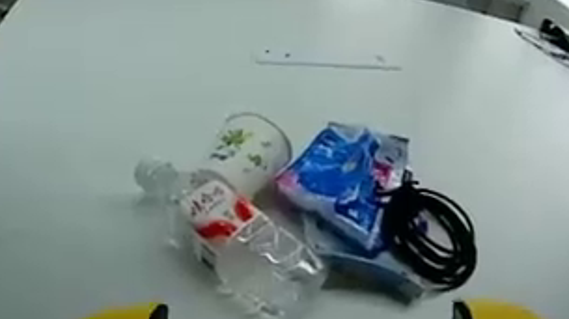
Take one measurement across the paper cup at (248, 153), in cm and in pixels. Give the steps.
Real span ≈ 6.2 cm
Edges: (216, 135), (278, 170)
Apparent span = √((278 − 216)² + (170 − 135)²) = 71 px
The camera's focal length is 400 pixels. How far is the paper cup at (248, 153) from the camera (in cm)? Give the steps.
Depth = focal length × real span ÷ apparent span = 400 × 6.2 ÷ 71 = 34.9 cm
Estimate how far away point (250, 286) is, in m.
0.274
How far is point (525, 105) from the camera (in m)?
0.772
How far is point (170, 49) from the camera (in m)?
0.566
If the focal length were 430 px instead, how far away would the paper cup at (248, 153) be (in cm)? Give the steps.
Depth = focal length × real span ÷ apparent span = 430 × 6.2 ÷ 71 = 37.5 cm
